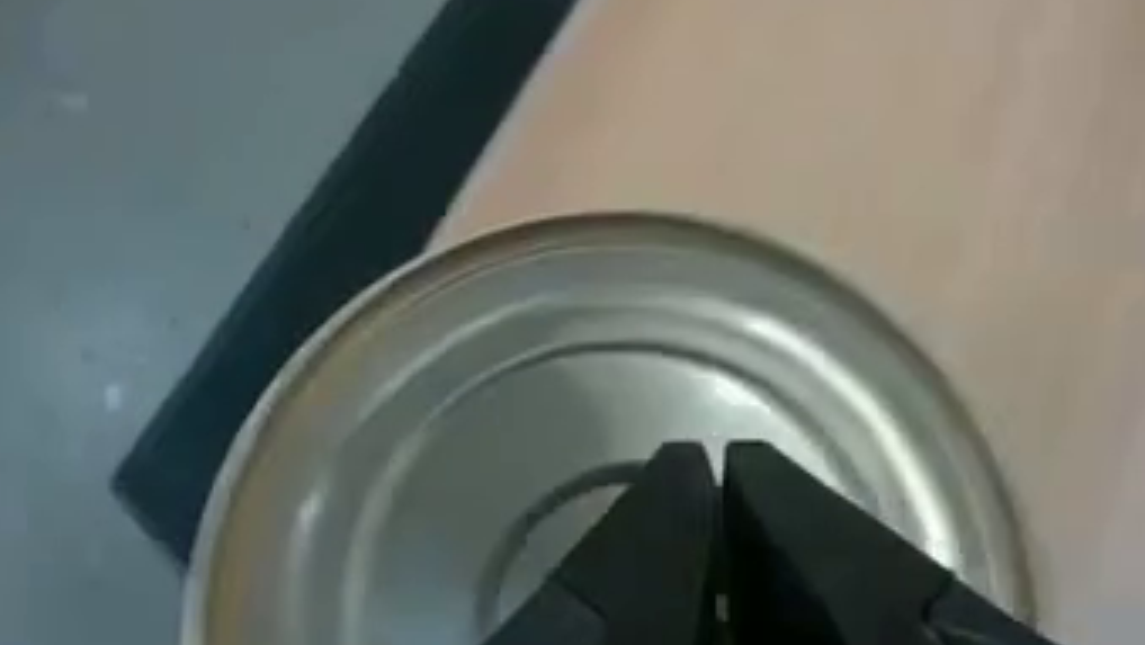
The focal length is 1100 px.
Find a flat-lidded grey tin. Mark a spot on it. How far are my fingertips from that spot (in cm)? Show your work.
Where the fingertips would meet: at (719, 486), depth ≈ 11.0 cm
Flat-lidded grey tin: at (596, 336), depth ≈ 11.8 cm
Ahead = object depth - fingertip depth = 11.8 - 11.0 = 0.8 cm
Right of the fingertips ≈ -1.2 cm
Down from the fingertips ≈ -1.5 cm
Distance = sqrt(ahead^2 + right^2 + down^2) = sqrt(0.8^2 + (-1.2)^2 + (-1.5)^2) = 2.1 cm
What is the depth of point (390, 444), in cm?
11.4
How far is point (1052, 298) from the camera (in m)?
0.16
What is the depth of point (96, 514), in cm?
113.4
